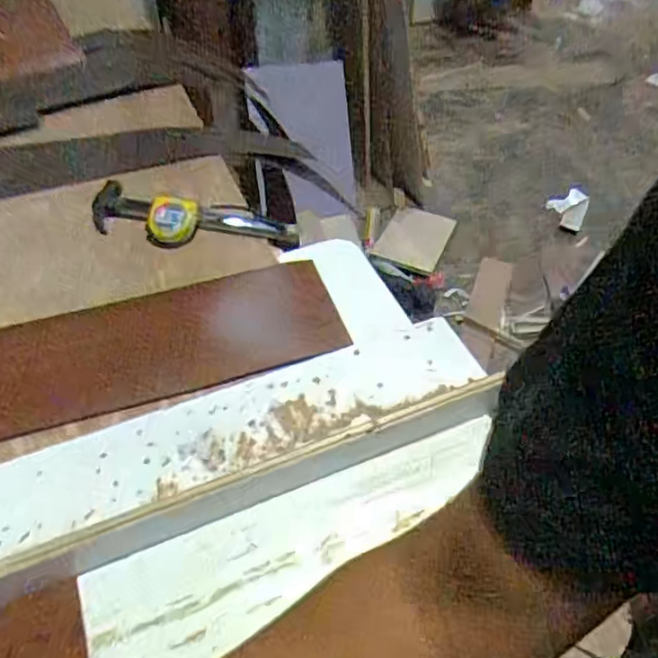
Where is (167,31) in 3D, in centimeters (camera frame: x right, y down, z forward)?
(-25.3, -46.6, 95.9)

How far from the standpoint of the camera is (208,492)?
2.004 feet

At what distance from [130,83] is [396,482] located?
0.87 m

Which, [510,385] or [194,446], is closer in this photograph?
[510,385]

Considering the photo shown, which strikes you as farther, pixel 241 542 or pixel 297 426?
pixel 297 426

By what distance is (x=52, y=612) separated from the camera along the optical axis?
54.5 centimetres

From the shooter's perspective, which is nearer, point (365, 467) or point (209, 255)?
point (365, 467)

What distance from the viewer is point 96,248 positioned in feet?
2.96

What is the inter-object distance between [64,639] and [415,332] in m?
0.49

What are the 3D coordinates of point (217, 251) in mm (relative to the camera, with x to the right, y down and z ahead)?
(-166, -116, 916)

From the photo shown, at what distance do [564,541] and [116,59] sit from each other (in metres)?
1.05

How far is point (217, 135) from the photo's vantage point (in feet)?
3.89

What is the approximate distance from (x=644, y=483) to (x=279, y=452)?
0.39 m

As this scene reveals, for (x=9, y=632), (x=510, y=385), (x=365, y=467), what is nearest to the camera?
(x=510, y=385)

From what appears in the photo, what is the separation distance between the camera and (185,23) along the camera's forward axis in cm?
91.1

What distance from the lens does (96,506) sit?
609 millimetres

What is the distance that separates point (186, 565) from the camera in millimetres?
575

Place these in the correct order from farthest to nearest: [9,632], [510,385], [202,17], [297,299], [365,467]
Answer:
[202,17]
[297,299]
[365,467]
[9,632]
[510,385]

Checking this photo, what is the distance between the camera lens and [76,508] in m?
0.61

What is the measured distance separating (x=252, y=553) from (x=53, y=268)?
1.718 feet

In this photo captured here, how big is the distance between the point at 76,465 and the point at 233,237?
0.41 meters

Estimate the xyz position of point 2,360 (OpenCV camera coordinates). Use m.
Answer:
(-0.397, 0.039, 0.746)

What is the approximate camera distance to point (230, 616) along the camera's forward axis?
546 millimetres
